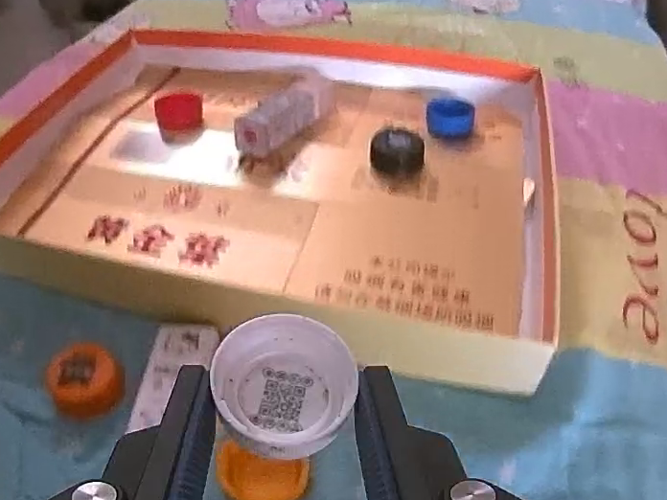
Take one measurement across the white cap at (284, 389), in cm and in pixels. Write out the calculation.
Real size ≈ 3.1 cm
Edges: (284, 314), (284, 459)
Size in the image = 459 − 314 = 145 px
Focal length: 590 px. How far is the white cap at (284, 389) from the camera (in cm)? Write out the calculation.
Depth = focal length × real size ÷ size in the image = 590 × 3.1 ÷ 145 = 12.6 cm
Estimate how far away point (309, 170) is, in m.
0.32
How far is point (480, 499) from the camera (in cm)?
7.6
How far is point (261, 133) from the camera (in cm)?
31.6
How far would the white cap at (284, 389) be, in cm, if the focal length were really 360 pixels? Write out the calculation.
Depth = focal length × real size ÷ size in the image = 360 × 3.1 ÷ 145 = 7.7 cm
